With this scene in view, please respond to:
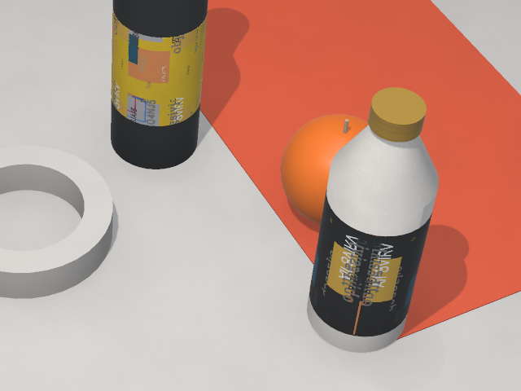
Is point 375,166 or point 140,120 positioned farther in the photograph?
point 140,120

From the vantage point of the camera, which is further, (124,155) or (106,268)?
(124,155)

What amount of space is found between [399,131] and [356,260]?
91mm

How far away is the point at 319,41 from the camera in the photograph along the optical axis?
1.092 metres

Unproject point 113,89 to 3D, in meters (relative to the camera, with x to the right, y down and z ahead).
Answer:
(-0.097, -0.070, 0.957)

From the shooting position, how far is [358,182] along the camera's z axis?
31.49 inches

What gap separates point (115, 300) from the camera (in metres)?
0.900

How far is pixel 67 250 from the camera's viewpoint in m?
0.893

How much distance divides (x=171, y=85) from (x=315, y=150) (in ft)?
0.335

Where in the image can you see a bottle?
[374,227]

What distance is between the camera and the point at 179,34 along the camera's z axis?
90.3 centimetres

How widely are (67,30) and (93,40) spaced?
2.2 cm

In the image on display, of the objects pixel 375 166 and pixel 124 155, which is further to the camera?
pixel 124 155

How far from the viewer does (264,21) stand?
43.44 inches

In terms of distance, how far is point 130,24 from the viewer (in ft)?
2.955

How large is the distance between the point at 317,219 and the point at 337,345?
8.9 cm

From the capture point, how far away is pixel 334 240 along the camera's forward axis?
0.833 meters

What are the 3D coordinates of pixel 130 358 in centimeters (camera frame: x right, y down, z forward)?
(-7.8, 9.7, 86.9)
